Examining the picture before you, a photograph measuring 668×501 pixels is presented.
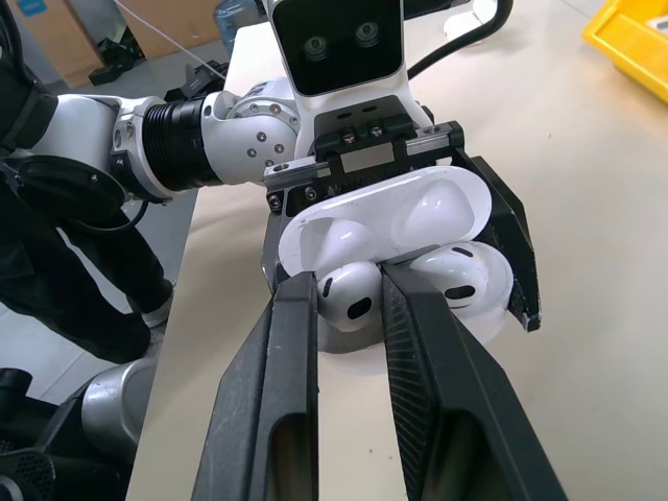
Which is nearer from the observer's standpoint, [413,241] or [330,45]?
[413,241]

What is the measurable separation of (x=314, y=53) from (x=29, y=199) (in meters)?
0.214

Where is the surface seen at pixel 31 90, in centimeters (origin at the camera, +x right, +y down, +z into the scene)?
(-17.1, -9.2, 23.6)

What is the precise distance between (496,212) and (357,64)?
0.246 feet

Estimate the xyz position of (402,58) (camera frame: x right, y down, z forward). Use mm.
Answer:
(28, -70, 152)

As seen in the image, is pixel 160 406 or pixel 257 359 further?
pixel 160 406

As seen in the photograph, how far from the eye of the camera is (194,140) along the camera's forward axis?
247 mm

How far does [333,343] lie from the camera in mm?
105

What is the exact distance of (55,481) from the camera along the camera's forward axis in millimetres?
279

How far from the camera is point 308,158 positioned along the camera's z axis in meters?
0.160

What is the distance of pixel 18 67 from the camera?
0.228m

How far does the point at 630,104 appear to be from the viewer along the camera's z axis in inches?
12.16

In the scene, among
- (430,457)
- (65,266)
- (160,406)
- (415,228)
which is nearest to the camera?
(430,457)

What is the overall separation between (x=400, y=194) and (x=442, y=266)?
0.81 inches

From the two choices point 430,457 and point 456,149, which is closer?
point 430,457

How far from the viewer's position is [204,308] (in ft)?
0.841

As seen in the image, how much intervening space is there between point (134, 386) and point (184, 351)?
16.7 cm

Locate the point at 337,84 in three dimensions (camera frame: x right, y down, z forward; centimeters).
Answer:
(0.4, -6.1, 15.3)

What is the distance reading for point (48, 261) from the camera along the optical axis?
846 mm

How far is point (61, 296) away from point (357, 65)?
945 millimetres

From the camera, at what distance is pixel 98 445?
348 mm

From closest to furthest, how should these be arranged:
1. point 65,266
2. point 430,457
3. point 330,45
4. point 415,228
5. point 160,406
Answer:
point 430,457, point 415,228, point 330,45, point 160,406, point 65,266

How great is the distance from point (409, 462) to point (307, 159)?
0.378 feet
